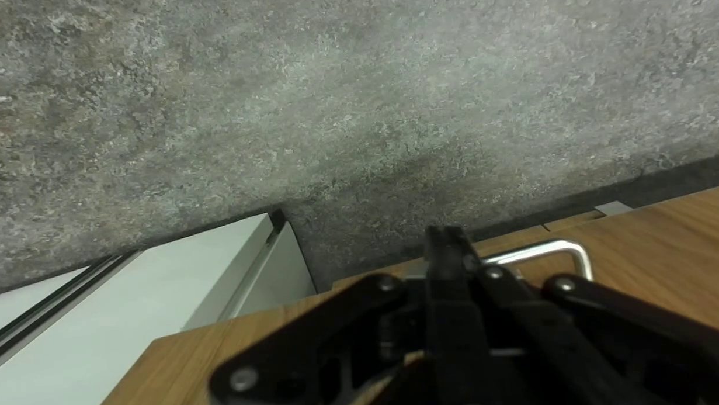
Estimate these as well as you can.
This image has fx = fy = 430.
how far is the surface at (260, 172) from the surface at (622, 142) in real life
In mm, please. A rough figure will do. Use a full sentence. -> A string stretched from the surface at (622, 142) to the surface at (260, 172) would measure 825mm.
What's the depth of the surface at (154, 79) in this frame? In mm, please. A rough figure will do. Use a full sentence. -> Measured from the camera, the surface at (154, 79) is 984mm away.
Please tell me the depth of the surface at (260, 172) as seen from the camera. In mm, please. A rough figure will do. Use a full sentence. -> The camera is separated from the surface at (260, 172) by 1017mm.
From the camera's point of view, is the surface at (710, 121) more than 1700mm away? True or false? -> false
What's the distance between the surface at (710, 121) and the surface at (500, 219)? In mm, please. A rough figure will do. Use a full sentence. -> Taking depth into account, the surface at (710, 121) and the surface at (500, 219) are 485mm apart.
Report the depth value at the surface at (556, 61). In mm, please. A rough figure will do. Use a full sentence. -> From where the picture was taken, the surface at (556, 61) is about 904mm away.
